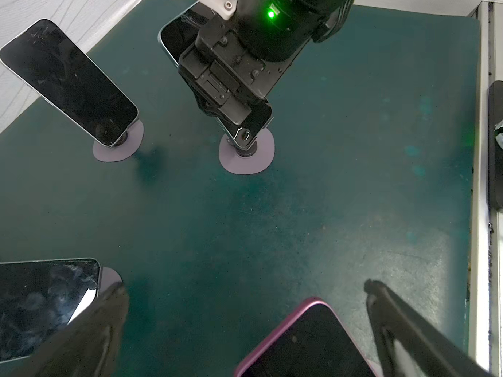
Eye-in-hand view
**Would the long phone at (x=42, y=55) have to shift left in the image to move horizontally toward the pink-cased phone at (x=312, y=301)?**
no

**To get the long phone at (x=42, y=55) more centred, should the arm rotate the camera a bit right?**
no

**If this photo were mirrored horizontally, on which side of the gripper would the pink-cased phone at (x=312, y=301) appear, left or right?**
left

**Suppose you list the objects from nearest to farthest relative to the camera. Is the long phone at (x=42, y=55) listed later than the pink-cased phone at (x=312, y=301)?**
yes

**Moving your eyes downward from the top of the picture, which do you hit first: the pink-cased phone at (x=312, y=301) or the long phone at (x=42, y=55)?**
the long phone

